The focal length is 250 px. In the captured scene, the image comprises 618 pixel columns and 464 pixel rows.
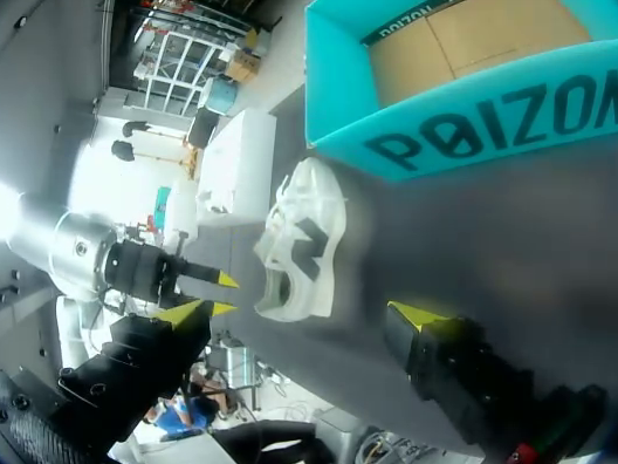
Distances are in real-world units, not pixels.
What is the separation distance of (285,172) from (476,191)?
424mm

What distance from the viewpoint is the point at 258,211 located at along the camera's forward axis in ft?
1.901

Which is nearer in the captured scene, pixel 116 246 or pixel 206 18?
pixel 116 246

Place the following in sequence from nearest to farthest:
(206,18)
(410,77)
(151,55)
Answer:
(410,77) < (206,18) < (151,55)

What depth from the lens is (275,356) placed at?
0.542 meters

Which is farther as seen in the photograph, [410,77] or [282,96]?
[282,96]

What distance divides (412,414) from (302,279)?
0.914 feet

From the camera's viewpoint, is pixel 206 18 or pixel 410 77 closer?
pixel 410 77

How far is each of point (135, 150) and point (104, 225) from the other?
4.913 metres

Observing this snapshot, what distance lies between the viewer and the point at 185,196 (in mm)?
1168

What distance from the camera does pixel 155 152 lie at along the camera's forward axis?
398.5 cm

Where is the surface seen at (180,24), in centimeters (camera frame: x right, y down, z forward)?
(-154.0, -249.2, 188.1)

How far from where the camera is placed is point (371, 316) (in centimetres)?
35.0

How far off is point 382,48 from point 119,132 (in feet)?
17.391

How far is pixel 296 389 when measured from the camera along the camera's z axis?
5.386 feet

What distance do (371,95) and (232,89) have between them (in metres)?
3.695

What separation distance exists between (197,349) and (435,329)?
9.9cm

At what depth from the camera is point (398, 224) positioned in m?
0.330

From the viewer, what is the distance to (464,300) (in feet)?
0.804

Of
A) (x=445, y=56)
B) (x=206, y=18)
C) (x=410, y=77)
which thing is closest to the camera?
(x=445, y=56)

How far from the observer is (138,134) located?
3.776 m

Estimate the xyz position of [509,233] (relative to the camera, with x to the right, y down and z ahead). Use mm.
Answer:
(223, 6, 208)

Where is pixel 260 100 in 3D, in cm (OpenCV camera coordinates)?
(-56.6, -154.3, 257.6)
